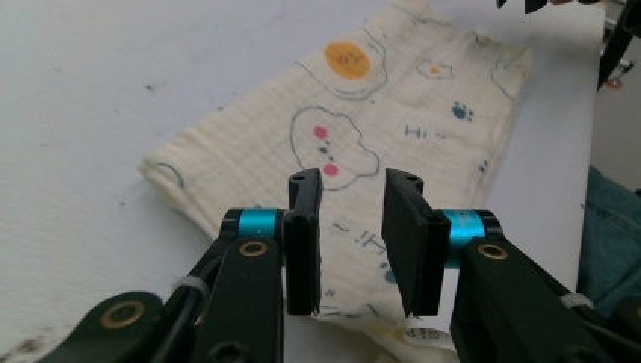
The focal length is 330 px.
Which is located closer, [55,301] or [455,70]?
[55,301]

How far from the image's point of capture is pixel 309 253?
3.06 inches

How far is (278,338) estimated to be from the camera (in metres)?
0.052

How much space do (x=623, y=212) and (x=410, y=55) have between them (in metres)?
0.253

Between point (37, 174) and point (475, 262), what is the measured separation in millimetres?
193

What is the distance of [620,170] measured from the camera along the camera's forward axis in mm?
1009

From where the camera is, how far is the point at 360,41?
279 millimetres

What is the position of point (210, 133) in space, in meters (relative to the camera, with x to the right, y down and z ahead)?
(-0.063, -0.027, 0.188)

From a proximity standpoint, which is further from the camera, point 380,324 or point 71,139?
point 71,139

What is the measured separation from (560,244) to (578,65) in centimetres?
23.6

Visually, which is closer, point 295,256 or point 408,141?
point 295,256

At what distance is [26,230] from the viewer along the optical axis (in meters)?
0.140

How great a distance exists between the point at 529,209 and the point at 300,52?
0.640 ft

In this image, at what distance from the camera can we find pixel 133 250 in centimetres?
14.2

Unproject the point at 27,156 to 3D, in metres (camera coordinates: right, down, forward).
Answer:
(-0.147, -0.013, 0.163)

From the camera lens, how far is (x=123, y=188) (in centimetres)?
16.0

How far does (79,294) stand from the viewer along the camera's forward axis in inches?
5.03

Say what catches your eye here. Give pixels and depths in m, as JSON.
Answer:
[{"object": "cloth", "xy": [392, 99], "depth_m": 0.238}]
